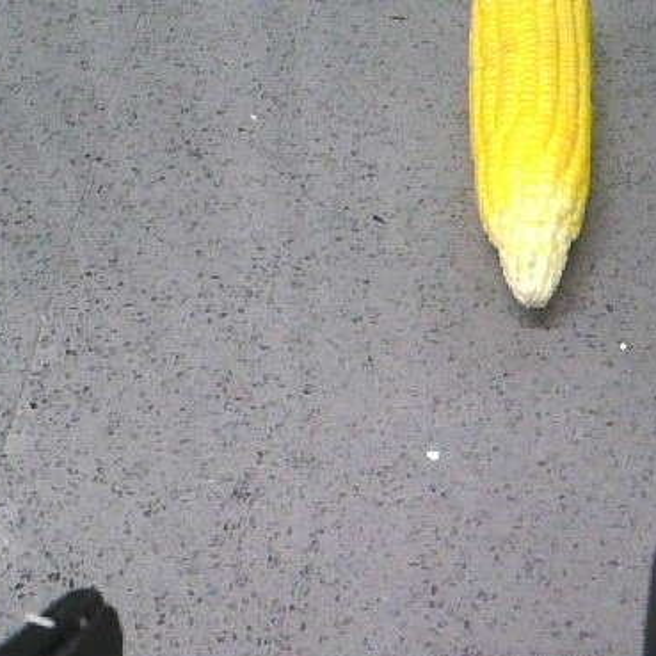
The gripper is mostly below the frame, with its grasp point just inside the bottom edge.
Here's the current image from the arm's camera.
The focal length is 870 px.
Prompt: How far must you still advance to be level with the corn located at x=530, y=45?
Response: The approach depth from the fingertips to the corn located at x=530, y=45 is about 27.8 centimeters.

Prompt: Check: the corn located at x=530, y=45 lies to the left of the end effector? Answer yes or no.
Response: No

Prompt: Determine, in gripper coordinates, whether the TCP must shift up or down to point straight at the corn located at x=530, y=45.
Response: To aim directly at the corn located at x=530, y=45, the end effector must shift, in its own frame, up.

